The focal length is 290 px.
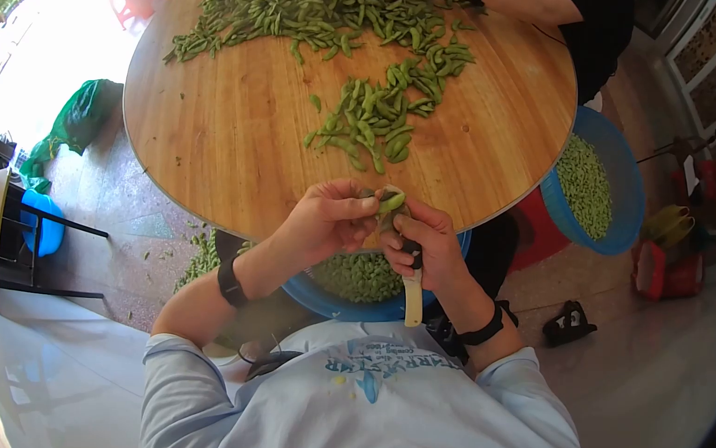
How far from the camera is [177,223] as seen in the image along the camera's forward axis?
45.33 inches

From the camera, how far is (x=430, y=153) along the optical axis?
41.5cm

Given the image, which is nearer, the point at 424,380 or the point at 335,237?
the point at 424,380

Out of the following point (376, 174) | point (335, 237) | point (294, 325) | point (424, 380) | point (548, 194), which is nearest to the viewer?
point (424, 380)

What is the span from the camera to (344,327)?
444 millimetres

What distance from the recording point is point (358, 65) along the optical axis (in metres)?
0.448

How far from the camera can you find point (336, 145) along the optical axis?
414mm

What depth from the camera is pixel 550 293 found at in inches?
41.84

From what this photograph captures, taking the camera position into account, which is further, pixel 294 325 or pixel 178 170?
pixel 294 325

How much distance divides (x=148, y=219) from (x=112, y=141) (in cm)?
69.3

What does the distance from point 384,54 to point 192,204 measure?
0.425 metres

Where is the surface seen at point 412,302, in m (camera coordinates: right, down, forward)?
(0.068, 0.098, 0.345)

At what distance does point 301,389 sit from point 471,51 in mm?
607

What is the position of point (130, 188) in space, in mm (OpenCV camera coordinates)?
(-1239, -160, 1191)

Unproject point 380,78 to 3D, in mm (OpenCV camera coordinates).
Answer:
(42, -246, 444)

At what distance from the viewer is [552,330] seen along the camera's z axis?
971 mm

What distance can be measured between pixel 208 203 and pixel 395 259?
0.965 feet

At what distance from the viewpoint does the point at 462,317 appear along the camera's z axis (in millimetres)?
340

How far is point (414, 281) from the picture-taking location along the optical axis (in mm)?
333

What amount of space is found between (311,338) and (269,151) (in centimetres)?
30.9

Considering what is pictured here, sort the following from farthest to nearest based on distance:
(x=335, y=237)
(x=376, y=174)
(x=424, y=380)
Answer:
(x=376, y=174) > (x=335, y=237) > (x=424, y=380)

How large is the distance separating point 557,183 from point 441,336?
17.10 inches

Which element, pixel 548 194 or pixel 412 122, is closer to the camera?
pixel 412 122
